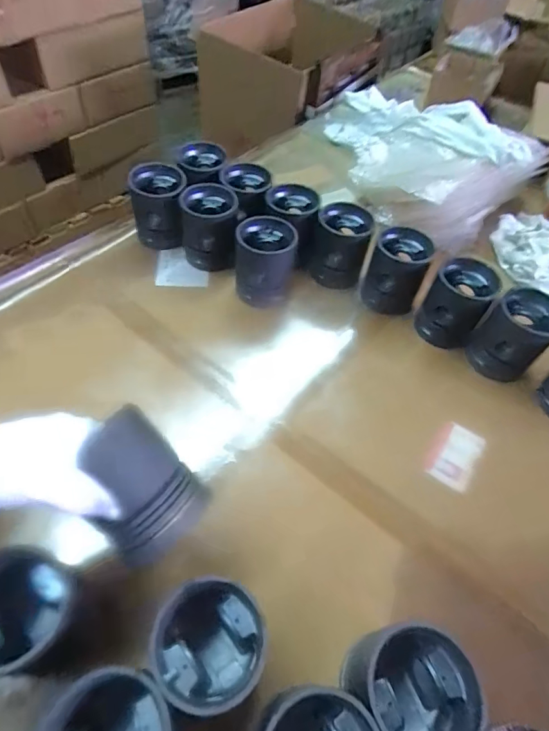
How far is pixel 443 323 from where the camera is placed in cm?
65.7

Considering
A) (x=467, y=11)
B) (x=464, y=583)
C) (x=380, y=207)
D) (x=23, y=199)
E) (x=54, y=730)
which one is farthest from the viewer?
(x=23, y=199)

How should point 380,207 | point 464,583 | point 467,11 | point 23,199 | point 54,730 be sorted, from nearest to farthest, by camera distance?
1. point 54,730
2. point 464,583
3. point 380,207
4. point 467,11
5. point 23,199

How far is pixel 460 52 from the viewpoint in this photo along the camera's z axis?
3.878 feet

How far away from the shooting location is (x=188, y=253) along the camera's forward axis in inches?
28.79

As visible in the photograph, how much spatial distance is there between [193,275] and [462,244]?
0.528 meters

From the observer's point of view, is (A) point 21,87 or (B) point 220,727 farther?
(A) point 21,87

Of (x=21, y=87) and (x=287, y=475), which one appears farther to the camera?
(x=21, y=87)

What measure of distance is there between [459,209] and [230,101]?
26.97 inches

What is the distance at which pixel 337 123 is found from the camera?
1.050 meters

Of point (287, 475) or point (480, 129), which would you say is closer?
point (287, 475)

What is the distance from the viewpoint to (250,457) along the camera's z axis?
0.551 metres

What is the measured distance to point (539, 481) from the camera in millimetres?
578

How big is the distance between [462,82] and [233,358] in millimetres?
1089

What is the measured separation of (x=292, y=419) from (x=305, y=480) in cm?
8.5

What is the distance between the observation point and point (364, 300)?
28.63 inches

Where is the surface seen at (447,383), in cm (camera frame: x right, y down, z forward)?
(25.4, 2.6, 63.1)

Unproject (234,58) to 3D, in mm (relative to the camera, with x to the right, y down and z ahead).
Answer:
(-94, -721, 1005)

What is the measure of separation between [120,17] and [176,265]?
125.7 centimetres

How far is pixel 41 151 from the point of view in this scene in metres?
1.607

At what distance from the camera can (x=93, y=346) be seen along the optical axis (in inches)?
25.65

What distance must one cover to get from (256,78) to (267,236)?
603mm

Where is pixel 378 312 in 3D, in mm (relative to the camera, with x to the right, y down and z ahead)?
(174, -89, 719)
